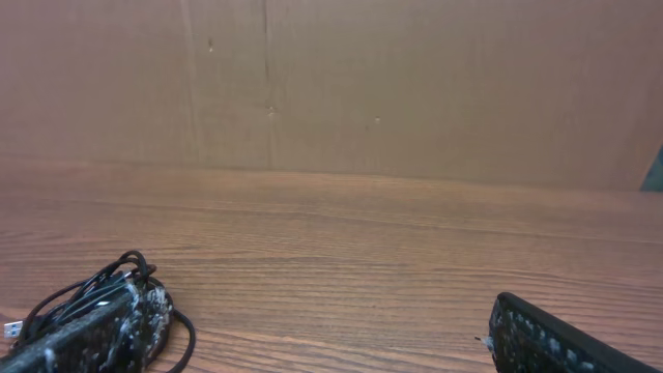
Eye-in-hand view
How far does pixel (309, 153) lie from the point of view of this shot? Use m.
0.629 m.

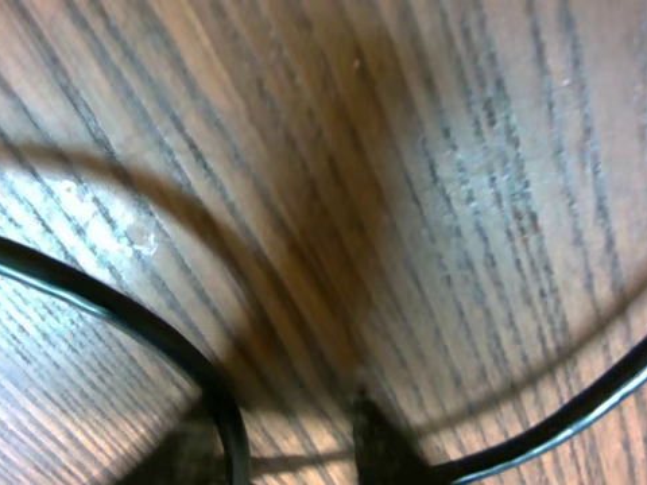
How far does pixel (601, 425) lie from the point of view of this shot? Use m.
0.104 m.

